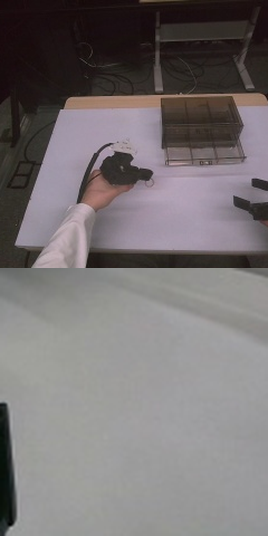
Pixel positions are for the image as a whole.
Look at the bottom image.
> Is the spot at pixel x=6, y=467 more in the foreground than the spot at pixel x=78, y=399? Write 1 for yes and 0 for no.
1
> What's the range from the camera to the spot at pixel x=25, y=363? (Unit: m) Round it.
0.28 m
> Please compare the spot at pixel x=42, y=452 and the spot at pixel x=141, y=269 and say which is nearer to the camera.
the spot at pixel x=42, y=452
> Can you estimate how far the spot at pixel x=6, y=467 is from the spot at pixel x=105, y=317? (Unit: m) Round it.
0.20 m
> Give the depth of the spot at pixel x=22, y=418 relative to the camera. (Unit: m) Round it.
0.25 m
